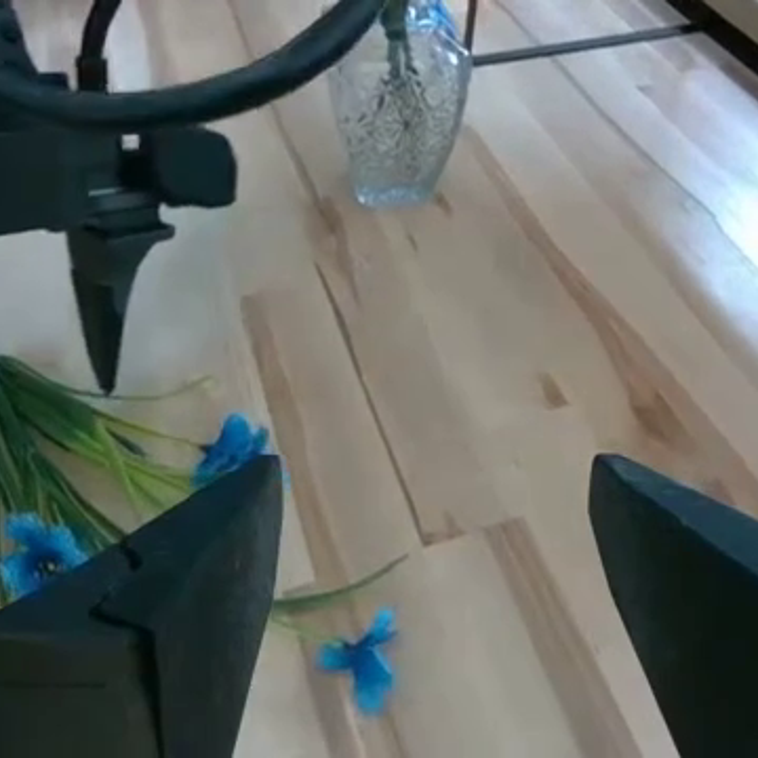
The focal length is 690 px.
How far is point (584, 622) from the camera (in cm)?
25.2
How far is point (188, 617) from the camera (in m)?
0.067
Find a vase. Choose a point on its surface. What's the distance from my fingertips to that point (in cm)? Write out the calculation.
Where the fingertips would meet: at (452, 490), depth: about 10.9 cm
Vase: at (399, 81), depth: about 33.0 cm
Forward = object depth - fingertip depth = 33.0 - 10.9 = 22.1 cm
Right of the fingertips: about -0.4 cm
Down from the fingertips: about -16.0 cm
Distance = sqrt(forward^2 + right^2 + down^2) = sqrt(22.1^2 + (-0.4)^2 + (-16.0)^2) = 27.3 cm
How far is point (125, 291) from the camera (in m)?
0.274
